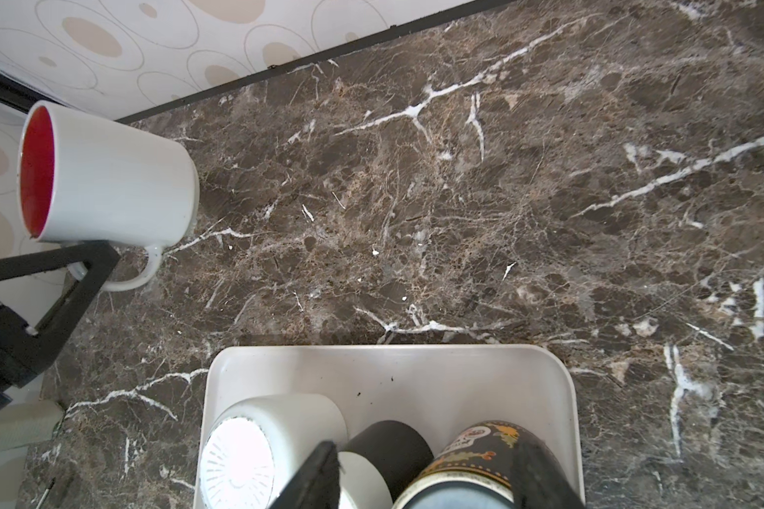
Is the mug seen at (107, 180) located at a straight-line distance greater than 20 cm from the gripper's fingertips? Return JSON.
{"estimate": true}

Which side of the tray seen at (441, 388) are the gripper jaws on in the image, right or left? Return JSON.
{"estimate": "left"}

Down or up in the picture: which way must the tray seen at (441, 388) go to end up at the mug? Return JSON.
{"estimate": "up"}

